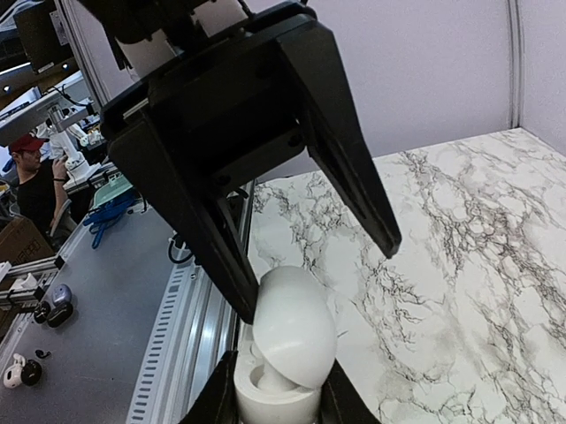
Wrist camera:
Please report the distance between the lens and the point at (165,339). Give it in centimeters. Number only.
38.7
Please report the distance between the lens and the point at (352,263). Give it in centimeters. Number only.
41.6
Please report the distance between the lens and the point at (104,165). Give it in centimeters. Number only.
119.7
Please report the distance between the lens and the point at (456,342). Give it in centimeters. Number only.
27.2
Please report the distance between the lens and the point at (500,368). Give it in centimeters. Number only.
22.6
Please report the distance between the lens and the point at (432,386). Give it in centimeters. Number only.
24.3
